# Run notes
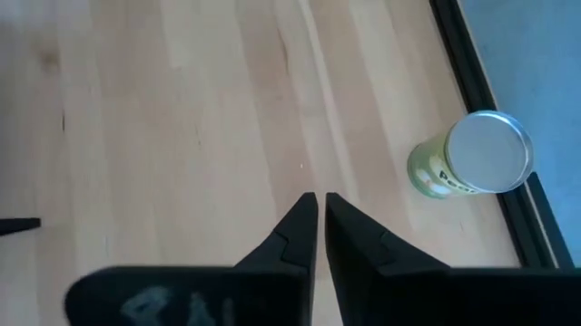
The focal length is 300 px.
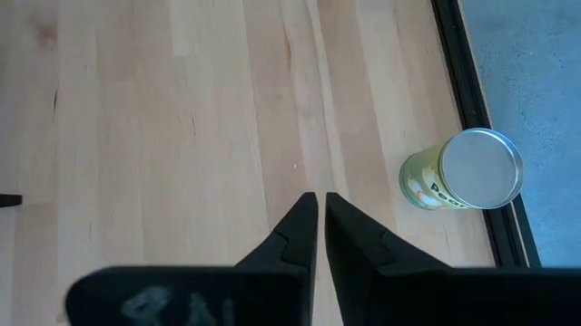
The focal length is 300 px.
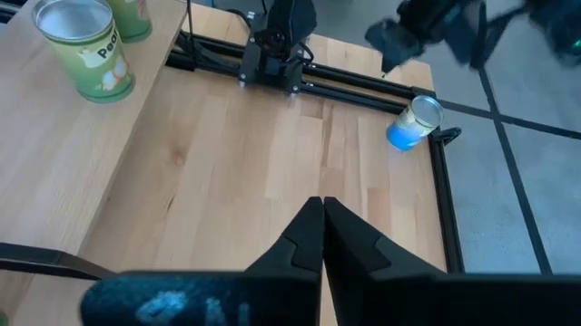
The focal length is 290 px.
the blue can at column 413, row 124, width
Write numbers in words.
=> Six centimetres.
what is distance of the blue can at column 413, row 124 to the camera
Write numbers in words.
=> Fifty-four centimetres.
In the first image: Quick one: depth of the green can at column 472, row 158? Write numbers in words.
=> Twenty-four centimetres.
